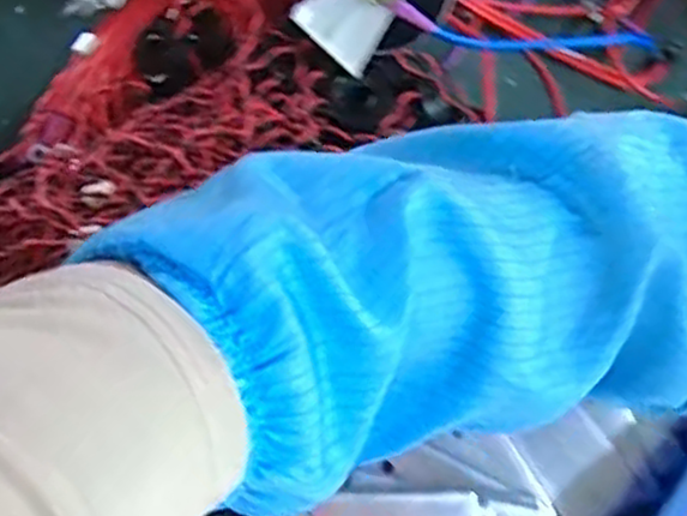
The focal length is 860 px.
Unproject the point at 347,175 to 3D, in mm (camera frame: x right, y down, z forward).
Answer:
(0, -28, 289)

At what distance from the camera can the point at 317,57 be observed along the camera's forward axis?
49.7 cm

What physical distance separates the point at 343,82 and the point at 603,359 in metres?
0.244

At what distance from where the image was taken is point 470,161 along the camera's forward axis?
1.095 feet

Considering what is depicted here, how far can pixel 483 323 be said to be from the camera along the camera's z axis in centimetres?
29.4

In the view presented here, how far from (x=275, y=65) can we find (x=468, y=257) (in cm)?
23.5

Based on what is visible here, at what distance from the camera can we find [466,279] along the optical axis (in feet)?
0.949

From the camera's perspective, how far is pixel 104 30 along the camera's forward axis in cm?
52.8

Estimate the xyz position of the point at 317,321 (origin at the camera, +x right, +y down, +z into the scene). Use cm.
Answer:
(-0.9, 1.8, 26.0)

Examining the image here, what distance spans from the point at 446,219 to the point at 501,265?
2.3 centimetres

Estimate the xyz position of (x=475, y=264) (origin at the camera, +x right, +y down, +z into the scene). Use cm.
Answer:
(4.1, 0.1, 28.8)

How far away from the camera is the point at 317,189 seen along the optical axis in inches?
11.25

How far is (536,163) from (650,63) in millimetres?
289

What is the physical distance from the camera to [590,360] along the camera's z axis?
0.311 metres

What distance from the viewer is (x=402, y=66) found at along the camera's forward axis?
495 mm

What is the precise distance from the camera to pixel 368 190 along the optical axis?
11.19 inches
